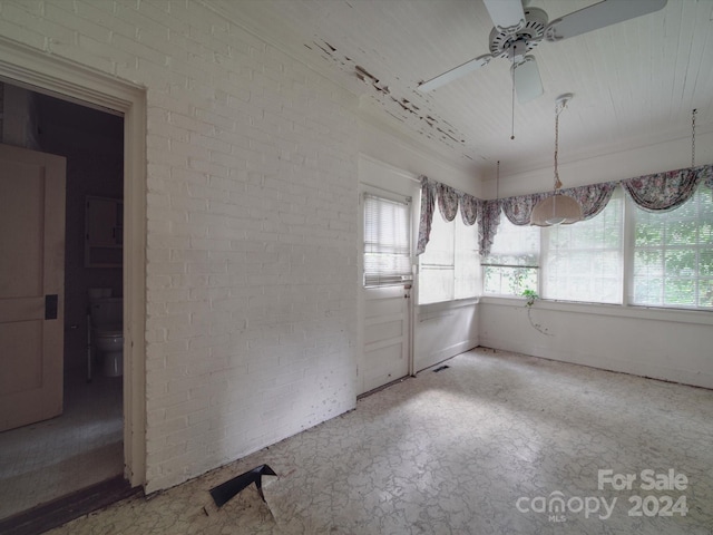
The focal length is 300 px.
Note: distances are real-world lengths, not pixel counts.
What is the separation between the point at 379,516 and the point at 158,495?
123 cm

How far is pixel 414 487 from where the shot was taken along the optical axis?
1.80 meters

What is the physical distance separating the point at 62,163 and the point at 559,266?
18.7 ft

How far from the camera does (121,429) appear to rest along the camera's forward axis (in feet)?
7.55

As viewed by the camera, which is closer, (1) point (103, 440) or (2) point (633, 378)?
(1) point (103, 440)

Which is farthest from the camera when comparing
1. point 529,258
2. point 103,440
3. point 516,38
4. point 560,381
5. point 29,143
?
point 529,258

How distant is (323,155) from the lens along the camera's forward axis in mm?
2498

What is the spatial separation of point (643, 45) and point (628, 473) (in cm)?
295

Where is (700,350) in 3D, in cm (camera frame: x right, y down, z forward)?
(385, 93, 336)

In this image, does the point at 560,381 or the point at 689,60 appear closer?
the point at 689,60

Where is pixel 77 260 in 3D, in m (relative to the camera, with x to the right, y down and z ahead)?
(-3.30, -0.09, 3.54)

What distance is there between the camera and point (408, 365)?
368 centimetres

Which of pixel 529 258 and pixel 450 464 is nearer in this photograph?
pixel 450 464

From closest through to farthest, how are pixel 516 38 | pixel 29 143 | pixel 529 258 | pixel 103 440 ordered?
1. pixel 516 38
2. pixel 103 440
3. pixel 29 143
4. pixel 529 258

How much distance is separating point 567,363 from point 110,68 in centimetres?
548

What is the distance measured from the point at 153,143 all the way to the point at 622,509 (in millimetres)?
3298

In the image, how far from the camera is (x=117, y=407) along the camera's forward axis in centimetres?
264

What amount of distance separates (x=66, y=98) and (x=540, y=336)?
18.0ft

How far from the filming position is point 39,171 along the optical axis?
2363 mm

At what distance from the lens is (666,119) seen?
10.7 ft

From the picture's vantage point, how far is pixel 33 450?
2.00 m

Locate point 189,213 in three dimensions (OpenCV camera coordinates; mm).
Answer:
(-990, -321, 1782)

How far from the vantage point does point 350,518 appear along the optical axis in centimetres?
157
